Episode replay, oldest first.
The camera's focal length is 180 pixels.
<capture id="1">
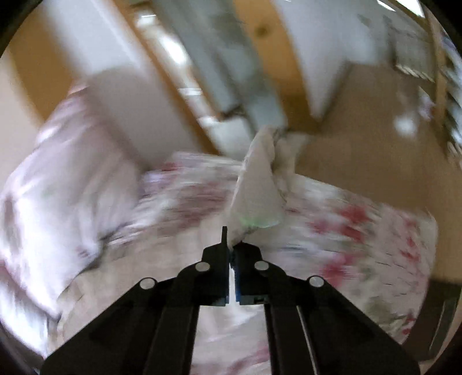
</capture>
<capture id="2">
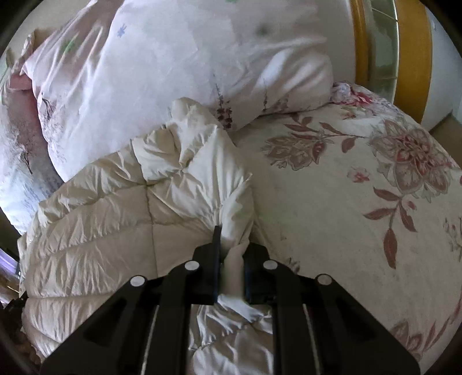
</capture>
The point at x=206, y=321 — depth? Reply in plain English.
The depth is 100 millimetres.
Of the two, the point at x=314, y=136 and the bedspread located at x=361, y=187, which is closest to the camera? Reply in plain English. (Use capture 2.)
Looks like the bedspread located at x=361, y=187.
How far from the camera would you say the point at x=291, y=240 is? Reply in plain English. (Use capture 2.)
About 141 millimetres from the camera.
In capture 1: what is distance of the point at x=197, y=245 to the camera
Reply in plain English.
Depth: 274 millimetres.
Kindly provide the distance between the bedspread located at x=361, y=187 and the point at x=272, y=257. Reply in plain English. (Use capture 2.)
Approximately 114 millimetres.
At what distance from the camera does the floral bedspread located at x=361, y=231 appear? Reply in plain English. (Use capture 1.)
175 millimetres from the camera.
